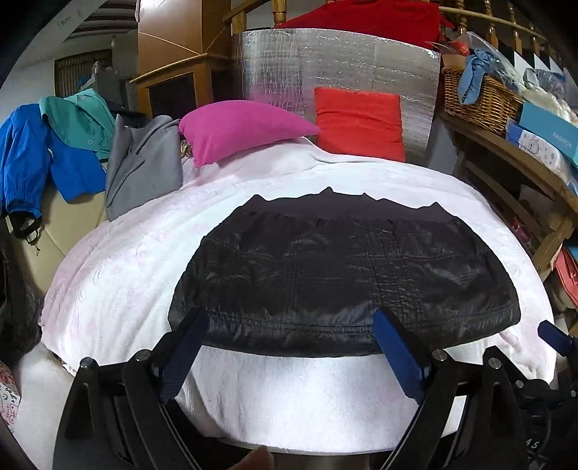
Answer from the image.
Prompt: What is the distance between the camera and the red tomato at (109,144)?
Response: Not visible.

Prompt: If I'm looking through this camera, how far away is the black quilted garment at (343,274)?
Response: About 266 mm.

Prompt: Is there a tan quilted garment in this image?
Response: Nope.

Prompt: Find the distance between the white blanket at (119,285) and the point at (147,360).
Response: About 364 mm.

